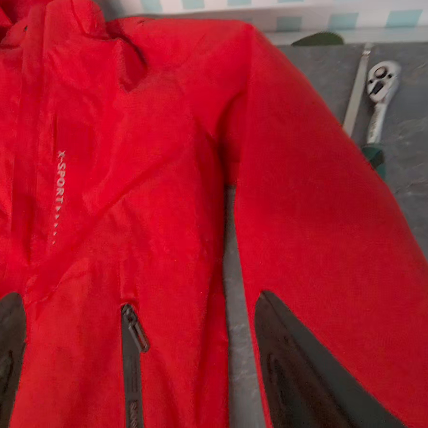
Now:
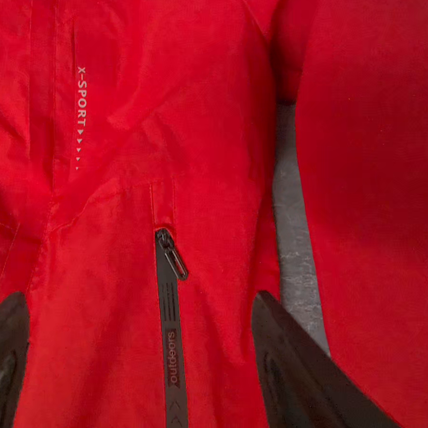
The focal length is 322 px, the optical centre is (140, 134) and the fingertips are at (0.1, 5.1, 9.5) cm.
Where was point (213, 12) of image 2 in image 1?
[172, 115]
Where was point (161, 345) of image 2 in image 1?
[124, 417]
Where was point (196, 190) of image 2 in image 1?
[157, 268]
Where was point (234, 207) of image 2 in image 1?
[188, 284]
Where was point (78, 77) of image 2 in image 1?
[58, 160]
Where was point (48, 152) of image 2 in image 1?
[27, 227]
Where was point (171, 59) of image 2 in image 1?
[138, 150]
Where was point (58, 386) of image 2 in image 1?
out of view
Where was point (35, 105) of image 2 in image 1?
[18, 184]
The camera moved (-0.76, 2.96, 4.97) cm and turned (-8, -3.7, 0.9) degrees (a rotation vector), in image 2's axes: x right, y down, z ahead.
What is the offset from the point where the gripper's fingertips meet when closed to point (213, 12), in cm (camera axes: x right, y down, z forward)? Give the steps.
Same point in image 1: (172, 115)
Lens distortion: small, but non-square pixels can throw off triangulation
Depth ≈ 25.0 cm
Right of the camera ≈ 5.7 cm
Down from the camera ≈ -8.9 cm
Offset = (right, down, depth) - fingertips = (5.7, -8.9, 25.0) - (0.1, 5.1, 9.5) = (5.6, -14.0, 15.5) cm
Would the fingertips close on that exact spot? no
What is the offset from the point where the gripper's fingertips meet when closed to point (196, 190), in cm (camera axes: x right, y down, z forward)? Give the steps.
Same point in image 1: (157, 268)
Lens distortion: small, but non-square pixels can throw off triangulation
Depth ≈ 24.0 cm
Right of the camera ≈ 4.2 cm
Down from the camera ≈ 3.9 cm
Offset = (right, down, depth) - fingertips = (4.2, 3.9, 24.0) - (0.1, 5.1, 9.5) = (4.1, -1.2, 14.5) cm
Would the fingertips close on that exact spot? no
